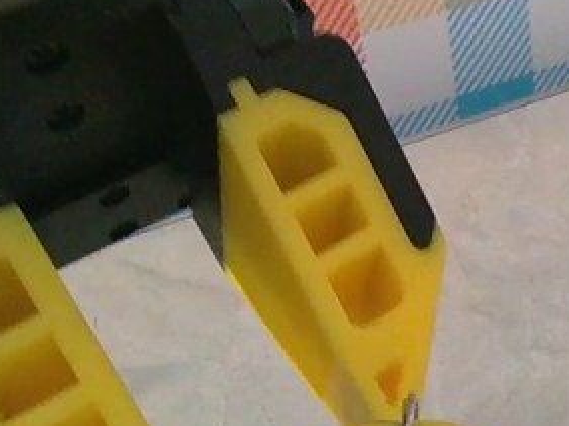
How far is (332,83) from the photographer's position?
5.07 inches

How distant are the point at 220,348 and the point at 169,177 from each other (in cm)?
33.6

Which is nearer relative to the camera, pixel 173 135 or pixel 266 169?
pixel 266 169

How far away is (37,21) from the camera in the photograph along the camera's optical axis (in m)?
0.13

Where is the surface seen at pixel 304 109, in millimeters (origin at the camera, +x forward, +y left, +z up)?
(126, -3, 17)

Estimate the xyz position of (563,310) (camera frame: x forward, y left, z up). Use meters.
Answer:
(0.443, -0.161, -0.057)

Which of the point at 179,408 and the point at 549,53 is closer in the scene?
the point at 179,408

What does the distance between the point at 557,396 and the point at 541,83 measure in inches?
18.64

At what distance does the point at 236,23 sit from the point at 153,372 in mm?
383

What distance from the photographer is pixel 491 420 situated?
0.39 meters

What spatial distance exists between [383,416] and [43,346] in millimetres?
49

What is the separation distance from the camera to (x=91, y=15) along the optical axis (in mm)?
127

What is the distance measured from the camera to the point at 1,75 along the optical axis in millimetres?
123

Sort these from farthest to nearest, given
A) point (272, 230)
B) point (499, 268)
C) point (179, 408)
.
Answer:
point (499, 268) → point (179, 408) → point (272, 230)

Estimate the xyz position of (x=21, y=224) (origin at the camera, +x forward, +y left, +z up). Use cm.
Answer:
(11.4, 3.5, -0.1)

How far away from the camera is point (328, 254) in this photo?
12.3 cm

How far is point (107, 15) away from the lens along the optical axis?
5.02 inches

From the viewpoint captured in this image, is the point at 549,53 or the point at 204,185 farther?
the point at 549,53

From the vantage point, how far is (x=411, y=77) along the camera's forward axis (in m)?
0.74

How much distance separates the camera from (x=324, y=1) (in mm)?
686

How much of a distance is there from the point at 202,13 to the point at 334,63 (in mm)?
23

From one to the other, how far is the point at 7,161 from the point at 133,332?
0.40 meters

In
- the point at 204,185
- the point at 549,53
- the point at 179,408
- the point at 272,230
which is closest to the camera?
the point at 272,230
